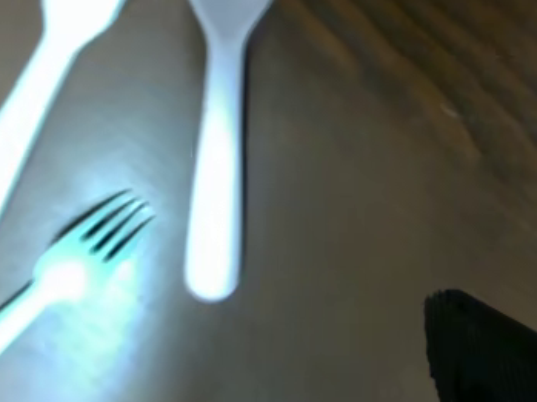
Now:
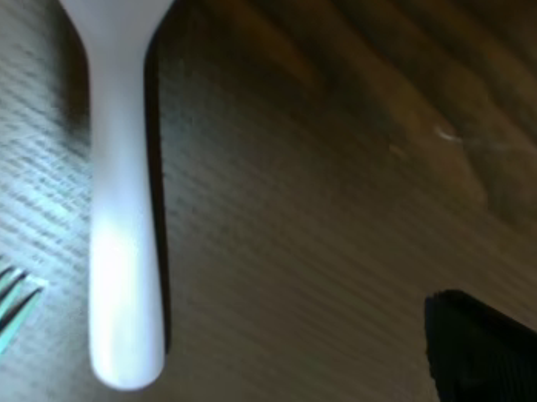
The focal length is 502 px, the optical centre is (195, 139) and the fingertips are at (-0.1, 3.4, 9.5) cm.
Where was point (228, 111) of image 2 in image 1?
[297, 90]
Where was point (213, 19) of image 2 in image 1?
[289, 26]
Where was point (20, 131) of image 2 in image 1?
[155, 98]
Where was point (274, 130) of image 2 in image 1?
[328, 104]
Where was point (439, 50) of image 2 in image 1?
[441, 49]
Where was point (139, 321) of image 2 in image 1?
[222, 245]
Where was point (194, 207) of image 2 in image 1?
[270, 159]
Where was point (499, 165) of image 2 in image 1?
[491, 135]
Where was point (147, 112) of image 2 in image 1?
[243, 85]
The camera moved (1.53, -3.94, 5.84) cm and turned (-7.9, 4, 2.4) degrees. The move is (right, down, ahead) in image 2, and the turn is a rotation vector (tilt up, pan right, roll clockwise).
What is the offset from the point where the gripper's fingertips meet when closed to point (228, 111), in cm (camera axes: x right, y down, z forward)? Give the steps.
Match in image 1: (297, 90)
Lens distortion: small
With the camera's turn undone = (297, 90) rotated by (7.9, -4, -2.4) degrees = (259, 16)
Shift in y = 16 - 111 = -95 px
Pixels from centre = 16 - 139 = -123 px
Depth = (focal length · move down - pixels from centre · move ahead) / shift = (502 · (-3.94) - (-123) · 5.84) / (-95) = (-1977.88 - (-718.32)) / (-95) = -1259.56 / (-95) = 13.3 cm
Right of the camera = (x - centre x) · depth / focal length = (228 - 195) · 13.3 / 502 = 0.9 cm
Down from the camera = (y - centre y) · depth / focal length = (111 - 139) · 13.3 / 502 = -0.7 cm
From the fingertips = (right, down, depth) - fingertips = (0.9, -0.7, 13.3) - (-0.1, 3.4, 9.5) = (1.0, -4.1, 3.8) cm
Would closing now pinch that exact spot? no
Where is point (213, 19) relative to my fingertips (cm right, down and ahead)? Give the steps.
Match in image 1: (289, 26)
Lens distortion: small
With the camera's turn undone = (289, 26) rotated by (7.9, -4, -2.4) degrees = (250, -51)
Shift in y = -51 - 19 = -70 px
Pixels from centre = -51 - 139 = -190 px
Depth = (focal length · move down - pixels from centre · move ahead) / shift = (502 · (-3.94) - (-190) · 5.84) / (-70) = (-1977.88 - (-1109.6)) / (-70) = -868.28 / (-70) = 12.4 cm
Right of the camera = (x - centre x) · depth / focal length = (213 - 195) · 12.4 / 502 = 0.4 cm
Down from the camera = (y - centre y) · depth / focal length = (19 - 139) · 12.4 / 502 = -3.0 cm
From the fingertips = (right, down, depth) - fingertips = (0.4, -3.0, 12.4) - (-0.1, 3.4, 9.5) = (0.5, -6.4, 2.9) cm
Would closing now pinch that exact spot? no
